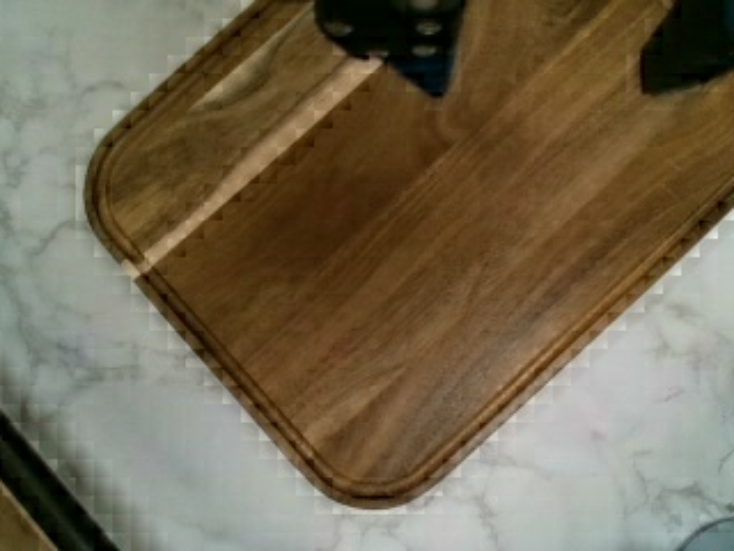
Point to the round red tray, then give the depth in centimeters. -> I can't tell, because I don't see any round red tray.
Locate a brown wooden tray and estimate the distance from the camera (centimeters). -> <427, 265>, 45cm
